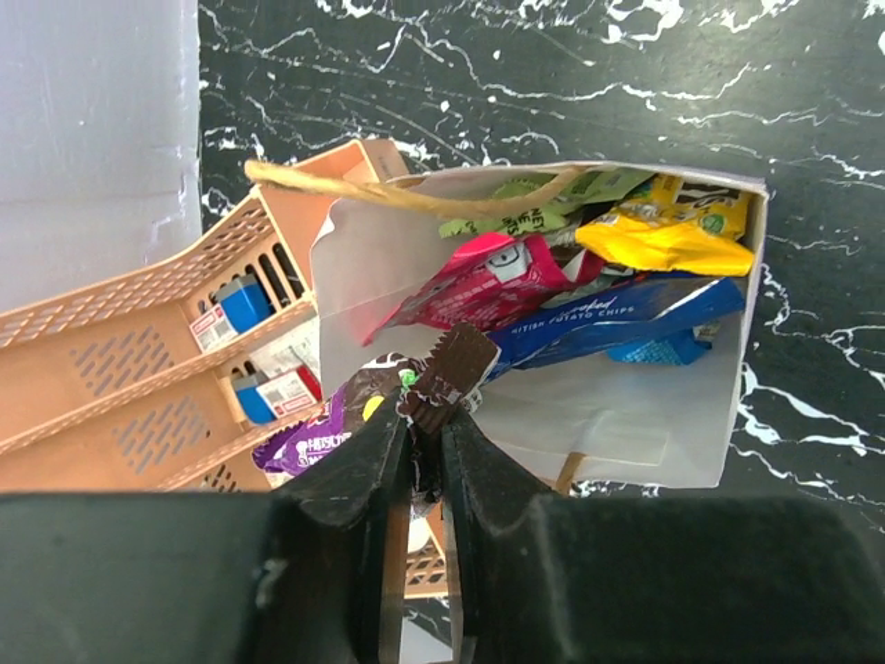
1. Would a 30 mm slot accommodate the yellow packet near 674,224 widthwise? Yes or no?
no
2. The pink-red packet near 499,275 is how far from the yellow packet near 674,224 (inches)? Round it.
3 in
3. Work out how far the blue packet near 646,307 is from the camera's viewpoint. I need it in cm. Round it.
18 cm
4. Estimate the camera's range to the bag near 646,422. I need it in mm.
200 mm
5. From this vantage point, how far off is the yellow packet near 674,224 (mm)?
206 mm
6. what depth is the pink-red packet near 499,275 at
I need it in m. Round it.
0.21 m
